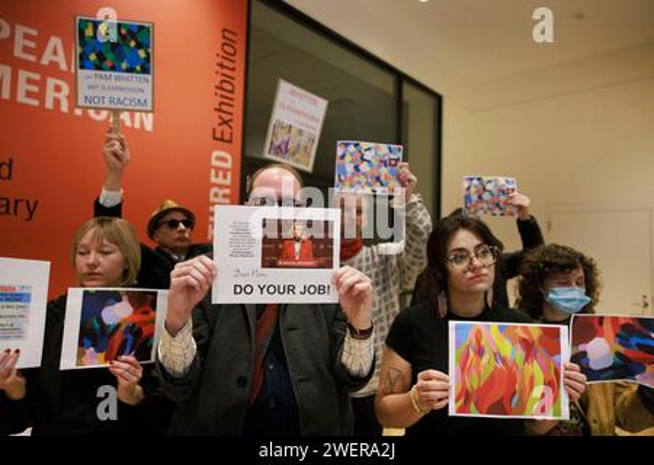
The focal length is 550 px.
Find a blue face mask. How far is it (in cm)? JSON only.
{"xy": [567, 300], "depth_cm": 158.3}
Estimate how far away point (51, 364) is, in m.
1.392
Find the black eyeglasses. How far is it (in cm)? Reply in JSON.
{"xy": [276, 202], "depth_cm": 139.3}
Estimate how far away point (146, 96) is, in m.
1.537
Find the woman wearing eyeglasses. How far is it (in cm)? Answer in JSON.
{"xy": [428, 334], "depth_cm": 142.2}
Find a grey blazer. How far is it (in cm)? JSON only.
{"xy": [236, 369], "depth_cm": 129.0}
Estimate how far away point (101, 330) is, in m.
1.377
